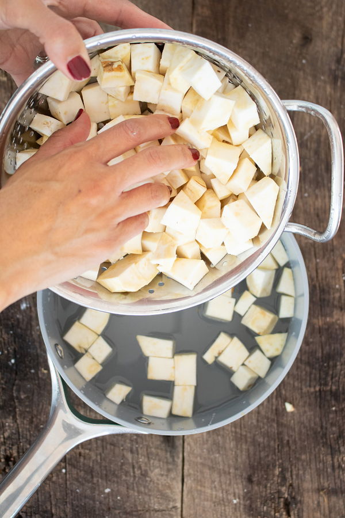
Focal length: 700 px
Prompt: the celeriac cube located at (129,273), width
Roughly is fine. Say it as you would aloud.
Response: Twenty-seven millimetres.

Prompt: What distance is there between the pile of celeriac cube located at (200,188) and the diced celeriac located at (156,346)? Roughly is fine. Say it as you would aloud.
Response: One hundred ninety-seven millimetres.

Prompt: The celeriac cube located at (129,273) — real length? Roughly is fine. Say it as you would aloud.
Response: Forty-four millimetres.

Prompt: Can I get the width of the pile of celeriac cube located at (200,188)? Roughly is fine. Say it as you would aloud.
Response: One hundred eighty-nine millimetres.

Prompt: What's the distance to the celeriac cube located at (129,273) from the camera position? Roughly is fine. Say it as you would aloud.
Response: Five hundred thirty-six millimetres.

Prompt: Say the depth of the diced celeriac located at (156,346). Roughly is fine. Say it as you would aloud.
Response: Six hundred seventy-five millimetres.

